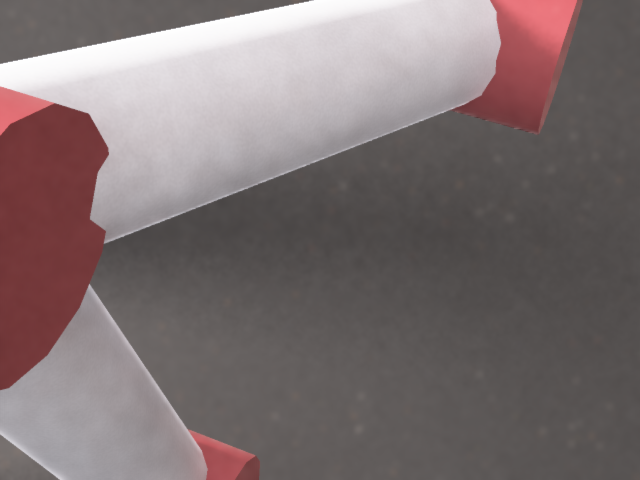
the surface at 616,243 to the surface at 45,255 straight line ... 0.46 m
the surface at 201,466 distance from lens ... 0.34 m
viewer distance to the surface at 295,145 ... 0.22 m
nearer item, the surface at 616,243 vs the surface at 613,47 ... the surface at 616,243
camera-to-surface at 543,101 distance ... 0.28 m
